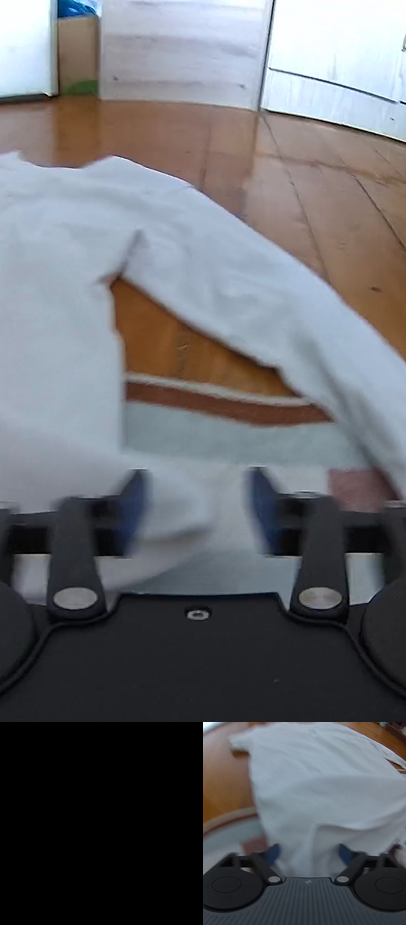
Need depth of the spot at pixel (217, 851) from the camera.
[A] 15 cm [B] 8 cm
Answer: [A] 15 cm
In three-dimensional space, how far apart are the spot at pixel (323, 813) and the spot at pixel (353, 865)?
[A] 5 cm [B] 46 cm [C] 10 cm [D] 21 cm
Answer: [C] 10 cm
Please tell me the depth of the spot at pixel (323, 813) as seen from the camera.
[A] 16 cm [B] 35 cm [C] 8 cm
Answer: [A] 16 cm
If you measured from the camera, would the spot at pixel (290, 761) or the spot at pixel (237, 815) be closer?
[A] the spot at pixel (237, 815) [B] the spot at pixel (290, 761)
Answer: [A] the spot at pixel (237, 815)
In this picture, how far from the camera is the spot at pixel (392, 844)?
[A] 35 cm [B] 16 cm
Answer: [B] 16 cm
